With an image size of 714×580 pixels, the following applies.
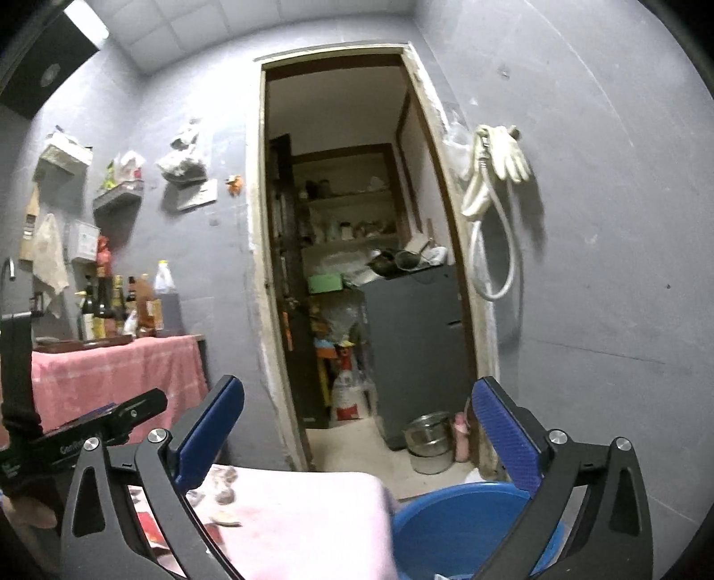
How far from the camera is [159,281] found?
2.327ft

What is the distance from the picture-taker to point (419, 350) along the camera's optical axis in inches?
48.32

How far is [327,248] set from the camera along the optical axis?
2.139 m

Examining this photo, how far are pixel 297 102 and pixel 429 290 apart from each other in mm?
1463

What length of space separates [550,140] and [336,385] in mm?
1713

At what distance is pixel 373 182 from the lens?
2163 millimetres

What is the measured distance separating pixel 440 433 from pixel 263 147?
1335mm

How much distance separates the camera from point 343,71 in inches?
47.63

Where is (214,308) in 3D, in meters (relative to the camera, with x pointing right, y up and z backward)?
(-0.470, -0.038, -0.840)

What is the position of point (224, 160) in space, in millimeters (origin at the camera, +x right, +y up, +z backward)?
(-491, 517, -857)

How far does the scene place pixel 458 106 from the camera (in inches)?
34.21

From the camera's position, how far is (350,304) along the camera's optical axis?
2.065m

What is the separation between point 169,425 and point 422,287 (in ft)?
3.689

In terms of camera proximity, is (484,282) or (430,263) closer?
(484,282)

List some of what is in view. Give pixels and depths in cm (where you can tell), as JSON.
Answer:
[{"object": "table", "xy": [308, 518], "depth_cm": 28.5}, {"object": "bin", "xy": [450, 530]}]

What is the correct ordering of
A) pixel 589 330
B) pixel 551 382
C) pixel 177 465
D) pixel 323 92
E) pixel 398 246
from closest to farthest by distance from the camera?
pixel 177 465, pixel 589 330, pixel 551 382, pixel 323 92, pixel 398 246

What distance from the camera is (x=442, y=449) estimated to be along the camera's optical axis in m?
0.964

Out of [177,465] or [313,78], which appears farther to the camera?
[313,78]
